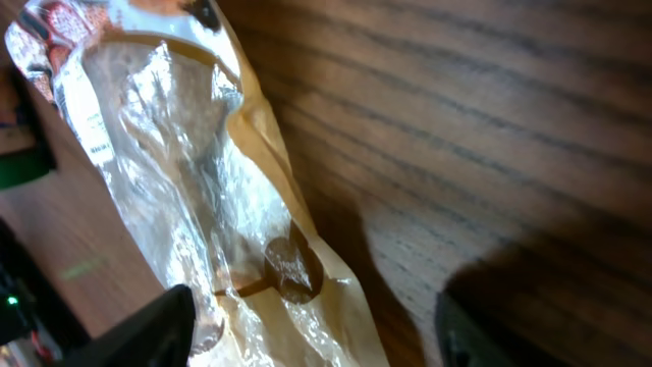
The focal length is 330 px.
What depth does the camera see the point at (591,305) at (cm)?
~7.6 centimetres
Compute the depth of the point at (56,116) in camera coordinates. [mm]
~237 millimetres
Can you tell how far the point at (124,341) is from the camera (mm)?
~63 millimetres
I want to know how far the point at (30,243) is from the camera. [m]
~0.443 metres
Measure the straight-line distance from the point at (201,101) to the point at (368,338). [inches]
~3.6 inches
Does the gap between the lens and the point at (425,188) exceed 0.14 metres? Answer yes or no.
No
